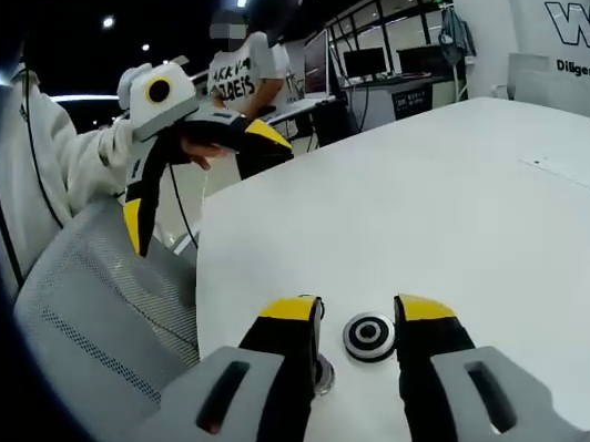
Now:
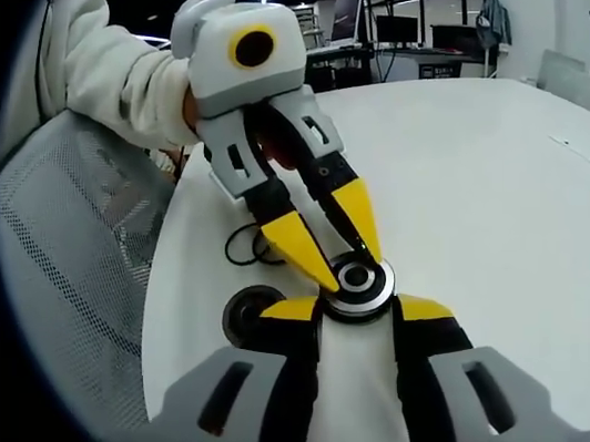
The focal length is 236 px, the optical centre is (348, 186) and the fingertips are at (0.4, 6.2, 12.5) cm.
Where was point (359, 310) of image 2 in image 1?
[370, 353]
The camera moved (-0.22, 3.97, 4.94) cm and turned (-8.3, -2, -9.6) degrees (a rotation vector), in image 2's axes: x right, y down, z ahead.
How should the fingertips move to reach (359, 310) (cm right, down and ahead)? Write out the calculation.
Same point in image 1: (370, 353)
Lens distortion: too large to triangulate
Estimated depth ≈ 10.7 cm
Right of the camera ≈ 0.5 cm
Down from the camera ≈ 6.2 cm
Offset = (right, down, depth) - fingertips = (0.5, 6.2, 10.7) - (0.4, 6.2, 12.5) = (0.1, 0.0, -1.8) cm
Is that point where the fingertips would close? yes
